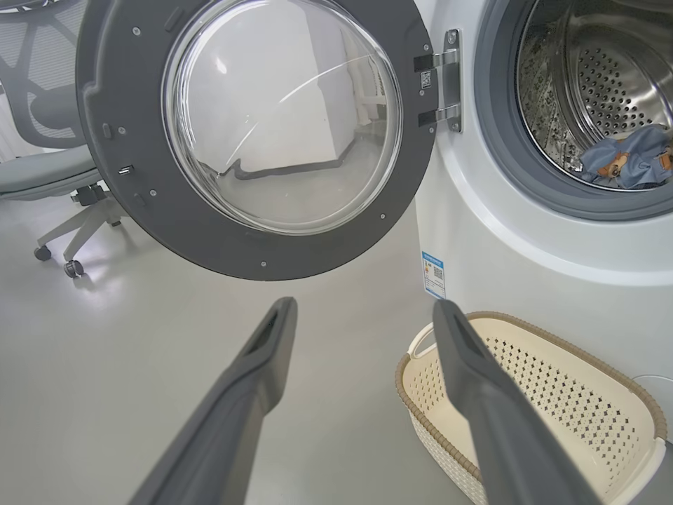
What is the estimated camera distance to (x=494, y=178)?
502 mm

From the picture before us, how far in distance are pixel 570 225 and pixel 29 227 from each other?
2332 mm

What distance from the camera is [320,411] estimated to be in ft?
1.952

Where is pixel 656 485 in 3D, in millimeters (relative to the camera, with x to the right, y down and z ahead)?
(395, 289, 389)

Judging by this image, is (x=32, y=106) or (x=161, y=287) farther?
(x=32, y=106)

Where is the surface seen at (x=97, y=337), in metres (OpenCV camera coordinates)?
(-0.628, 0.225, 0.928)

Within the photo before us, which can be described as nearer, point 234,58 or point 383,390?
point 234,58

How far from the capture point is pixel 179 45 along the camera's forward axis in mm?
360

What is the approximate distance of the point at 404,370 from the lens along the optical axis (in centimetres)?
46.4

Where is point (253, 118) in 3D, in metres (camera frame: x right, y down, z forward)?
(-0.091, -0.147, 0.382)

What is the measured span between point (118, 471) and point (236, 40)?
0.694 metres

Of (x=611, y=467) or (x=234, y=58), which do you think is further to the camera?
(x=611, y=467)

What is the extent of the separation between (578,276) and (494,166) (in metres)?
0.189

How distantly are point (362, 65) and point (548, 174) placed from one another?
0.297 meters

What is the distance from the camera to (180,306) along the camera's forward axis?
97.8cm

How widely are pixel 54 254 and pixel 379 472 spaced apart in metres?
1.606

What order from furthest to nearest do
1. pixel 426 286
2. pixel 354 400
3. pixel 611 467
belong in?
pixel 426 286
pixel 354 400
pixel 611 467

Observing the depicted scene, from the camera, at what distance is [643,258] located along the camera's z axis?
1.199ft

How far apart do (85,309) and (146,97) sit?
3.089ft

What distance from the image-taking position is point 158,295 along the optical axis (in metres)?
1.053

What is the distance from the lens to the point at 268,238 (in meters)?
0.489

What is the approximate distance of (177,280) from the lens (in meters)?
1.105

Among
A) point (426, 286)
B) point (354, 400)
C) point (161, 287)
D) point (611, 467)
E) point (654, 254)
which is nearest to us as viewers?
point (654, 254)
